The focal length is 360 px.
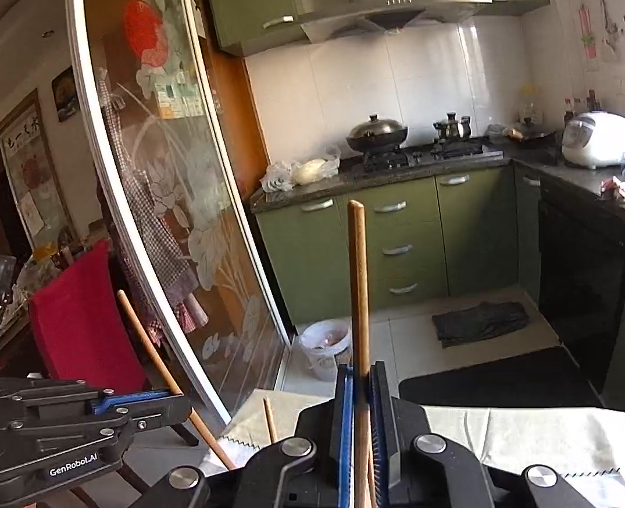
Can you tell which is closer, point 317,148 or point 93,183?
point 317,148

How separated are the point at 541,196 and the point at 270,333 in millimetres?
1395

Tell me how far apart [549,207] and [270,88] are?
1.654m

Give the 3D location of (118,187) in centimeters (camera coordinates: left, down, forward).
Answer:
(48.9, -17.5, 79.8)

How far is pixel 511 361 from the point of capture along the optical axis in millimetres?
1339

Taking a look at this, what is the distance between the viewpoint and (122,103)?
86.6cm

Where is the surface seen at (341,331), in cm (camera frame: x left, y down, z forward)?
(-13.7, 37.1, 168.1)

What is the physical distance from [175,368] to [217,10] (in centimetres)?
202.5

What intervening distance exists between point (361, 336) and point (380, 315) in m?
1.849

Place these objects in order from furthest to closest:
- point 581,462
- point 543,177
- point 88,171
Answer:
1. point 88,171
2. point 543,177
3. point 581,462

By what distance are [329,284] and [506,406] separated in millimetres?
1058

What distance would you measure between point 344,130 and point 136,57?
4.440 ft

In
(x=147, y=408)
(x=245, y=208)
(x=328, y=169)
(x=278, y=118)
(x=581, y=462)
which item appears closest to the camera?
(x=147, y=408)

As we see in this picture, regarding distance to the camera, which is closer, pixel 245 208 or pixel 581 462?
pixel 581 462

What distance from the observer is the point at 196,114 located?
1.358 m

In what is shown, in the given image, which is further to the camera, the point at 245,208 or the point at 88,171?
the point at 88,171

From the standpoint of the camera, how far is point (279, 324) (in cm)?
185.9

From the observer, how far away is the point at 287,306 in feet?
6.396

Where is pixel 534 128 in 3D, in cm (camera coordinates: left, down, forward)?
(-112.3, -69.3, 153.1)

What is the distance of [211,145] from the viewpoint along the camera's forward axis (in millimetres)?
1463

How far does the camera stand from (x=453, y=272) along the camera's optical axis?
5.715 feet

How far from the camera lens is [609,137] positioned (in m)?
0.956

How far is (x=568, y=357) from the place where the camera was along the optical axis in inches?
47.55
